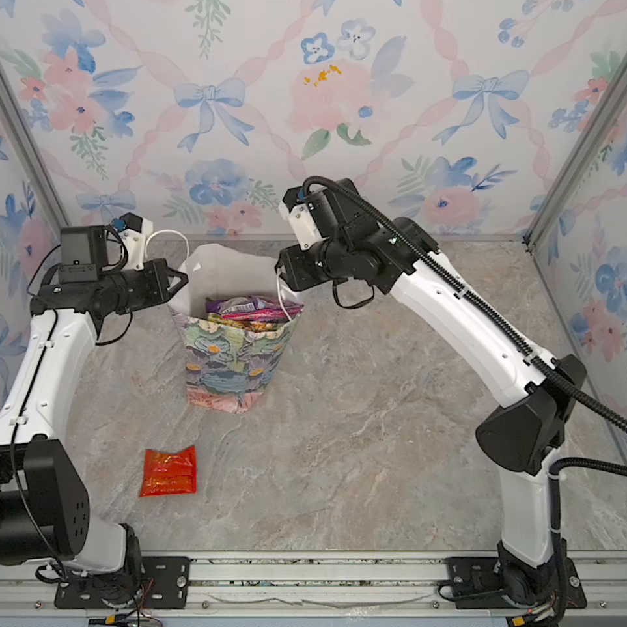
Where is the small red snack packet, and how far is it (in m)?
(163, 473), 0.847 m
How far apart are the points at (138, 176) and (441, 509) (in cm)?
92.5
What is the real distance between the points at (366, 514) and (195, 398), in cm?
37.2
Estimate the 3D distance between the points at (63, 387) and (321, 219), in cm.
35.8
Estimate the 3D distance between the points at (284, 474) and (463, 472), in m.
0.322
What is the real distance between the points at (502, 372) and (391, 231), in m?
0.189
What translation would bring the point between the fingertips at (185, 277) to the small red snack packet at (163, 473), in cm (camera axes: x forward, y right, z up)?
2.0, -4.2, -34.1
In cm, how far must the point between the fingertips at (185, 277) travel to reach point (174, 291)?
4.9
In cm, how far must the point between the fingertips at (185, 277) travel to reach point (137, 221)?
12.7
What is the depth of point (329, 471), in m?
0.869
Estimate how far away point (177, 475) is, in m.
0.842
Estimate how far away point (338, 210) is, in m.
0.600
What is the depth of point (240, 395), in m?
0.909
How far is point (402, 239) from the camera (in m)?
0.544
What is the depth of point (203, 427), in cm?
92.1
